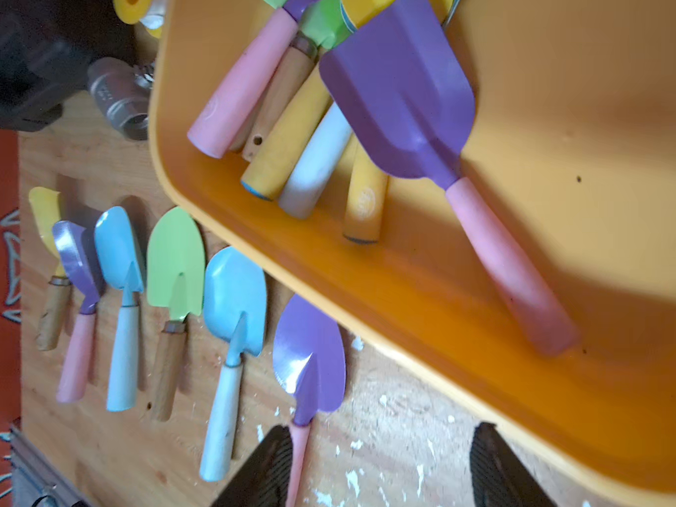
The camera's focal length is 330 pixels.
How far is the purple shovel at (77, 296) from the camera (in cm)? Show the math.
Real size ≈ 20.3 cm
Opposite edges: (76, 224), (80, 398)
Size in the image = √((80 - 76)² + (398 - 224)²) = 174 px
Distance from the camera = focal length · real size / size in the image = 330 · 20.3 / 174 = 38.5 cm
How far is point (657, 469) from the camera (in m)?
0.130
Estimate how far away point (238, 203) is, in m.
0.231
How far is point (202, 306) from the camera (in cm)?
32.1
